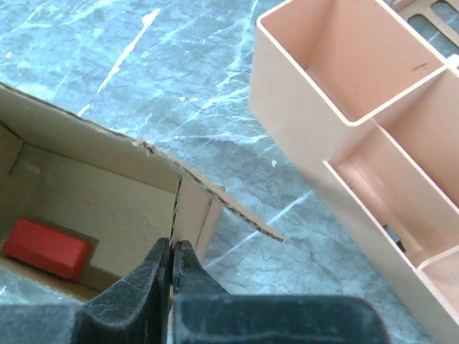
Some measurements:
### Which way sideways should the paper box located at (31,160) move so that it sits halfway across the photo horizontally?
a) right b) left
a

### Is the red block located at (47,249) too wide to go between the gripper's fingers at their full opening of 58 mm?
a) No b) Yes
a

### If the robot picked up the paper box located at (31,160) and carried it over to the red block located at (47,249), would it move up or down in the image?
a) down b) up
a

